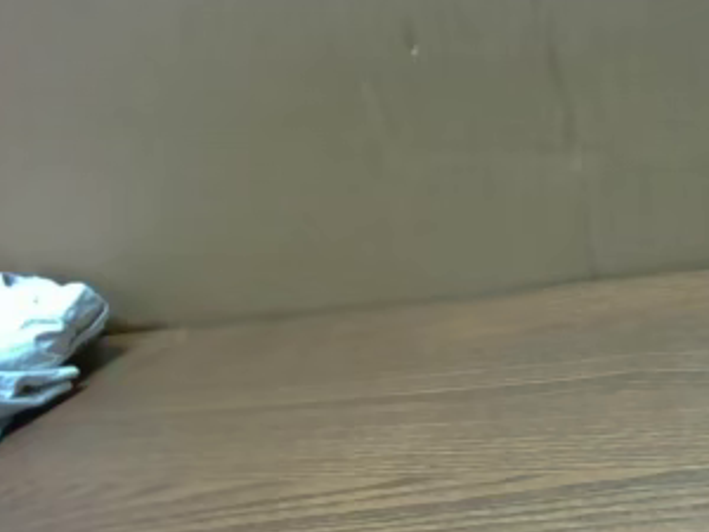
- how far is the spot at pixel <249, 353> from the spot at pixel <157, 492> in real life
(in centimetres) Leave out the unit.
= 19.7
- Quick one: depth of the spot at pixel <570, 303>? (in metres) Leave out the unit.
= 0.596
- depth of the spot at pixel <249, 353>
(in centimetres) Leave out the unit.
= 71.1
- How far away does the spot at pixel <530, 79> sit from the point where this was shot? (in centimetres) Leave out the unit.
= 56.2
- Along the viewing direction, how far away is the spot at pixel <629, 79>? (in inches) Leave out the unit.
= 21.1
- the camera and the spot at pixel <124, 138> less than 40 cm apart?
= No
